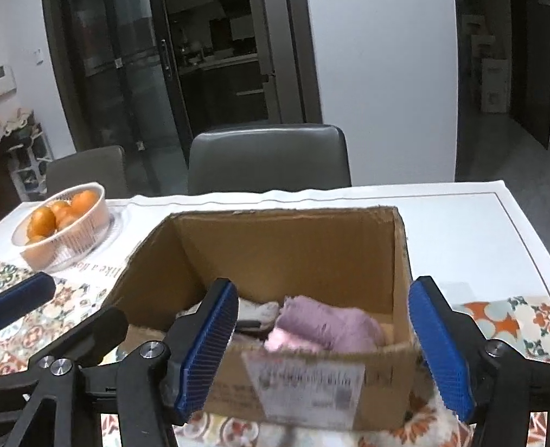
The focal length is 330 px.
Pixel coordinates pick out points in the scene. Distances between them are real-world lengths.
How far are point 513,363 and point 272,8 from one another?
1.564 meters

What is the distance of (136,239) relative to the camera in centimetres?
60.8

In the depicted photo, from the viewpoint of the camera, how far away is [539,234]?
130.3cm

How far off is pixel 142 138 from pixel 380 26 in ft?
4.593

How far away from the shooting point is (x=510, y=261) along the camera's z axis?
367 mm

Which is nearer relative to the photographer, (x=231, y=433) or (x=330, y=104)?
(x=231, y=433)

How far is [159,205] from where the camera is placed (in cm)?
70.6

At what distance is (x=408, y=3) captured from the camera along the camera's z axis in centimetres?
98.5

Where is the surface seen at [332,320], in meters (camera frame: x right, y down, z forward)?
(0.044, 0.078, 0.259)

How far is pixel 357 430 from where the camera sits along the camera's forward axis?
25.3 cm

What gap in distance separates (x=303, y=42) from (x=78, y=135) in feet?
4.907

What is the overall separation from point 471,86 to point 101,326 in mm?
3655

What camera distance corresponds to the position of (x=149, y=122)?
1722 millimetres

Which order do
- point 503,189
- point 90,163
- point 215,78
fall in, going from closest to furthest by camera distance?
1. point 503,189
2. point 90,163
3. point 215,78

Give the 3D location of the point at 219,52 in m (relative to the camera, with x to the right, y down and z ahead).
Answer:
(-0.677, -1.884, 3.378)

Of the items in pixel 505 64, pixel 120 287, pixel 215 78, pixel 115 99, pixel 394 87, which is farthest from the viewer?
pixel 215 78

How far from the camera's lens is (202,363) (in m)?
0.085

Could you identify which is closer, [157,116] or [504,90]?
[157,116]

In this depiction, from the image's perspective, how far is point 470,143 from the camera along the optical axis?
2283 mm

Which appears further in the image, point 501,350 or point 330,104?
point 330,104

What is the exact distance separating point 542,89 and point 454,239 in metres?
2.650

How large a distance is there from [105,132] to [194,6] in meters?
2.113

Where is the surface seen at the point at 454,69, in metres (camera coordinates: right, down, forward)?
(0.700, -0.608, 1.081)
